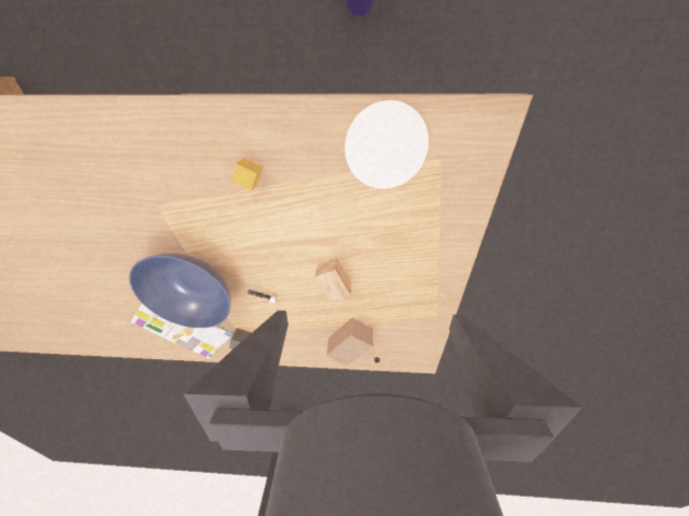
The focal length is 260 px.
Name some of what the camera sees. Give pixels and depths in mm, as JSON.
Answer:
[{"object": "block", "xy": [333, 280], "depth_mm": 409}, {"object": "bolt", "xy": [263, 296], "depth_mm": 468}, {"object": "cube", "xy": [247, 174], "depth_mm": 327}, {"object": "coaster", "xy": [387, 144], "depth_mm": 318}, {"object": "bowl", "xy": [181, 289], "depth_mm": 480}, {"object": "box", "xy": [350, 342], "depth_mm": 479}]

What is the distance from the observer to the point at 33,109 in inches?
12.70

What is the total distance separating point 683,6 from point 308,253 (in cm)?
142.1

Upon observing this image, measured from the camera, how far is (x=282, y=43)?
0.918 m

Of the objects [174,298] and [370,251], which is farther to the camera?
[174,298]

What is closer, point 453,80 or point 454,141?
point 454,141

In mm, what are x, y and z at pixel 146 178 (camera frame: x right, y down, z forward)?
(-281, -113, 367)

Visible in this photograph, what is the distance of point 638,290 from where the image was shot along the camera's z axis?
4.748 feet

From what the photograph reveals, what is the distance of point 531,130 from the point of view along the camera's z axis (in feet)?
3.372

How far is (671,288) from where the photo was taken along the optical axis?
4.678 feet

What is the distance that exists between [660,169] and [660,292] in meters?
0.812

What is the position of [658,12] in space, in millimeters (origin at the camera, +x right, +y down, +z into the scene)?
(998, -782, 819)

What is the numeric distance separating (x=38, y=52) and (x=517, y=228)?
6.994ft

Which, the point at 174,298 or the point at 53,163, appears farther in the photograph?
the point at 174,298

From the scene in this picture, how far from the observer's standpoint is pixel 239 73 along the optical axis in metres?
0.977

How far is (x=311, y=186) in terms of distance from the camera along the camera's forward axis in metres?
0.358

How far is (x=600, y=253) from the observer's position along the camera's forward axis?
1.325 meters

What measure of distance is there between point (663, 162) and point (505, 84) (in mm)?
779
